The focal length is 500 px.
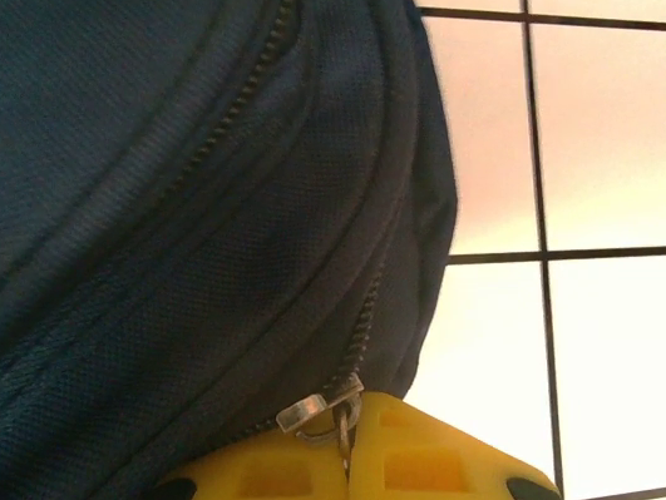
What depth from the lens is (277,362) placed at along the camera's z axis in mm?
71

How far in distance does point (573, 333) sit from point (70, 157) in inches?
7.78

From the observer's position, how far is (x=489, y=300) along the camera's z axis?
0.194 metres

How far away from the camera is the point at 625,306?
20.5cm

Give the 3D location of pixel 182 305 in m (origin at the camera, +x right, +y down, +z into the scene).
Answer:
(-0.019, 0.007, 0.063)

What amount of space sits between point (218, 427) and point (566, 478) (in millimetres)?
178

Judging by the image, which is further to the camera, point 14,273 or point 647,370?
point 647,370

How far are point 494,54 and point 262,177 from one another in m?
0.170

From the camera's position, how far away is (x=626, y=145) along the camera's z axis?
0.688 ft

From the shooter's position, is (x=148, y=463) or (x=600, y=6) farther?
(x=600, y=6)

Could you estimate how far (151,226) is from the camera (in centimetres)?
6.0

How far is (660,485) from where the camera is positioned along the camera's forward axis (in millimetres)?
203

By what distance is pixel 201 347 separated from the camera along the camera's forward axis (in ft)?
0.213

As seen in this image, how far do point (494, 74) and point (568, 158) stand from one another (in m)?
0.047

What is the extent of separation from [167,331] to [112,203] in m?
0.017

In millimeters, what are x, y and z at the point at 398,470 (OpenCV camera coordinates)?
(9, 31, 70)

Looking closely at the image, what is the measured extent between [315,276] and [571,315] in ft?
0.537

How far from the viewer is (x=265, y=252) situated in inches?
2.68

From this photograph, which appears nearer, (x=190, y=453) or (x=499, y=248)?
(x=190, y=453)

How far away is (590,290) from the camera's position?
20.2 centimetres

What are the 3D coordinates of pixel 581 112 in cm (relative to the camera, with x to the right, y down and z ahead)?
(10.5, -5.8, 20.7)
